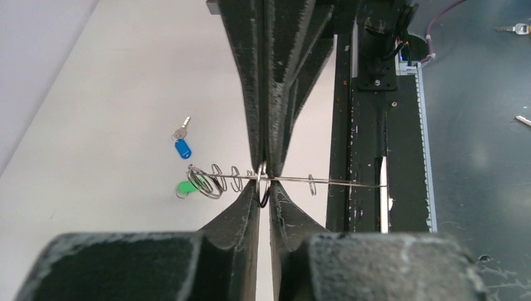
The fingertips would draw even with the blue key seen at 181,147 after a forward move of 27 cm.
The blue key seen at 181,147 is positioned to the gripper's left.
